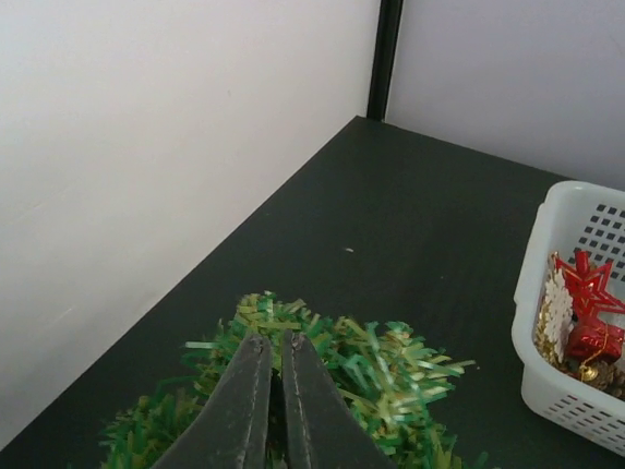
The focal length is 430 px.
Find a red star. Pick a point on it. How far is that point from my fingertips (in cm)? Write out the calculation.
Where the fingertips would meet: pixel (280, 358), depth ≈ 9.6 cm
Red star: pixel (585, 280), depth ≈ 44.3 cm
Ahead = object depth - fingertip depth = 44.3 - 9.6 = 34.7 cm
Right of the fingertips ≈ 32.1 cm
Down from the fingertips ≈ 4.1 cm
Total distance = √(ahead² + right² + down²) = √(34.7² + 32.1² + 4.1²) = 47.4 cm
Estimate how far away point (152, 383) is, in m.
0.408
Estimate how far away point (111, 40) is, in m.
0.311
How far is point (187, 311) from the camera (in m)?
0.468
